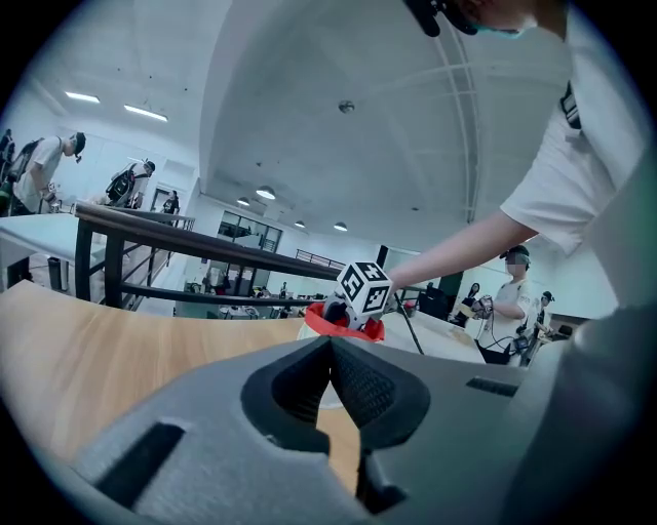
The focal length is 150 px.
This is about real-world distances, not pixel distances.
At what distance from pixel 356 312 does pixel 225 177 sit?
6.67m

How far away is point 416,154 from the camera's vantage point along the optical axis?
2444 millimetres

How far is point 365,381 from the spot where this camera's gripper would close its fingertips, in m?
0.05

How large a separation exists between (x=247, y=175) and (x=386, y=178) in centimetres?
437.2

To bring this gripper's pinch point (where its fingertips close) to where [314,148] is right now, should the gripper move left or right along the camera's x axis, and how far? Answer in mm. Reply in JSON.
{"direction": "left", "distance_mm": 323}

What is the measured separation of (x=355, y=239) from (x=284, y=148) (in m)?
4.55

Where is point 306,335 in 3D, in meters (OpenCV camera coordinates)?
(-0.048, 0.159, 0.308)

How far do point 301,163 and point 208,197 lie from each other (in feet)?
14.33

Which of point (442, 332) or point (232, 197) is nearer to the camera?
point (442, 332)

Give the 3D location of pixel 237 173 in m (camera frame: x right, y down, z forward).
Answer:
(-3.109, -2.984, 4.445)

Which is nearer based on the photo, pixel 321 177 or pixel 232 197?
pixel 321 177

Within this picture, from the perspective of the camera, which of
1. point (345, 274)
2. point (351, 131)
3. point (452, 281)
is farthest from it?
point (452, 281)

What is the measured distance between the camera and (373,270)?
28.5cm

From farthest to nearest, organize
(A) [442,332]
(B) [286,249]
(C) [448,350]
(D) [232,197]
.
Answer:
(B) [286,249] > (D) [232,197] > (A) [442,332] > (C) [448,350]

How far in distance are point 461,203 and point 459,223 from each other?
3.212 ft

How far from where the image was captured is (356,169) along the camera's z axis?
134.97 inches

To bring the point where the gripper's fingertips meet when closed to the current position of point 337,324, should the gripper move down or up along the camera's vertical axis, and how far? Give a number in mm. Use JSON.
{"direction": "down", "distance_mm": 106}

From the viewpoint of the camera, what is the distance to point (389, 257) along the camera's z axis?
20.090ft

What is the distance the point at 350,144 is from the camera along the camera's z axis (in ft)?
8.76

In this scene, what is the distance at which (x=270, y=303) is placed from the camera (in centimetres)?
72.9

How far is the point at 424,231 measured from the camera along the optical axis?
486.2 cm

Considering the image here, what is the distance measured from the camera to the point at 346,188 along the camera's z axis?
4.31 meters

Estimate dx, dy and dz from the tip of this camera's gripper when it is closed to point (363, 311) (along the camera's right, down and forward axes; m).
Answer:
(0.054, 0.036, 0.156)

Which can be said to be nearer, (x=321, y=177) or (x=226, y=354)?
(x=226, y=354)

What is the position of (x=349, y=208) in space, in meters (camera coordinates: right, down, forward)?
(0.751, -1.914, 5.464)

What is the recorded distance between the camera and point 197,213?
4.90 m

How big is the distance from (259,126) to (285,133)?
0.59m
